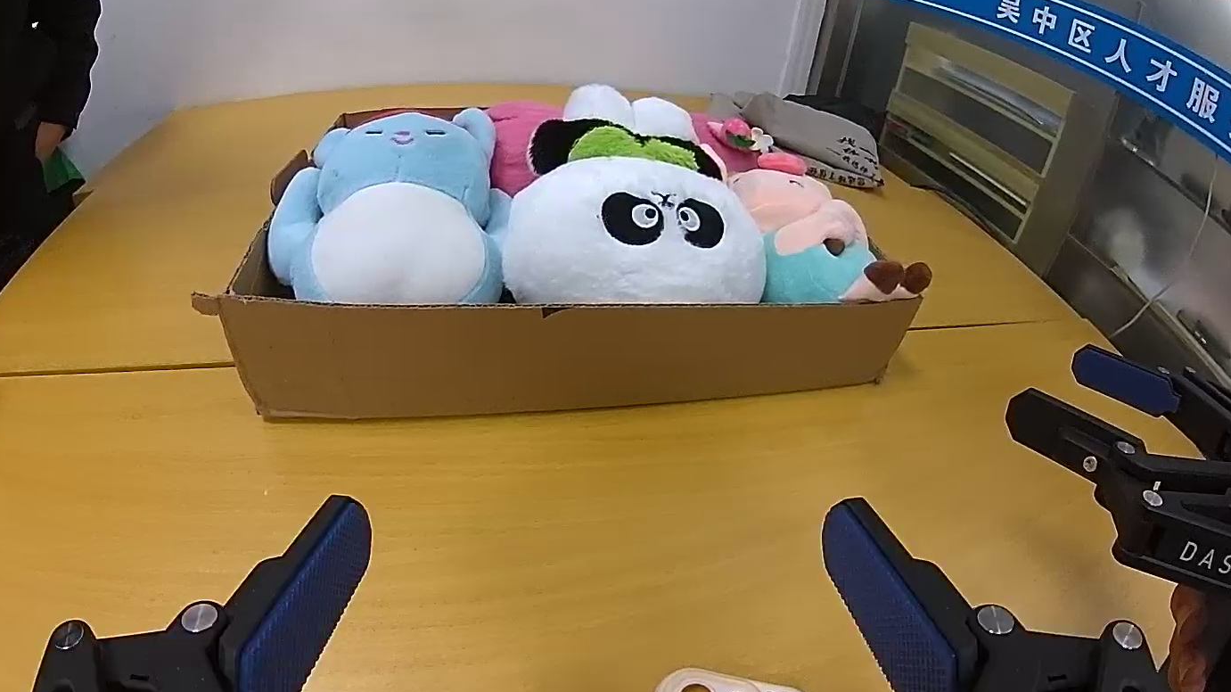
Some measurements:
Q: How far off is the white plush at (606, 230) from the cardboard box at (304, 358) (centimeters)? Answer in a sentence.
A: The direct distance between the cardboard box at (304, 358) and the white plush at (606, 230) works out to 18.2 centimeters.
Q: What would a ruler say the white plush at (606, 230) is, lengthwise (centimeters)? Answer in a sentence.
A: The physical length of the white plush at (606, 230) comes to roughly 15.8 centimeters.
